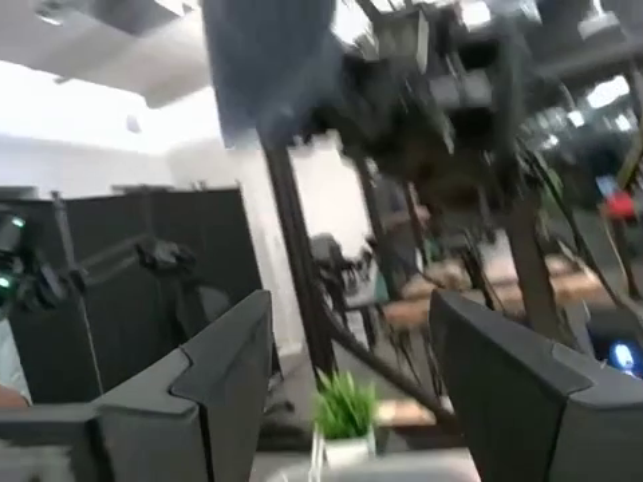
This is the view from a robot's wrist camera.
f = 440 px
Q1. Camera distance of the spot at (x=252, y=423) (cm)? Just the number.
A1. 8.4

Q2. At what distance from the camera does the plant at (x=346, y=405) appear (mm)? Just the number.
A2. 662

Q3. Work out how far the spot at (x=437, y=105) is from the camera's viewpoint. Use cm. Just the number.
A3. 24.3

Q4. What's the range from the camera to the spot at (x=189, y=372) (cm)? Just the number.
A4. 6.6

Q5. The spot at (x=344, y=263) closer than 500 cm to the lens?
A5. Yes

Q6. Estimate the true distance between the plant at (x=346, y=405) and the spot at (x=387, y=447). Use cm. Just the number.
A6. 8.4

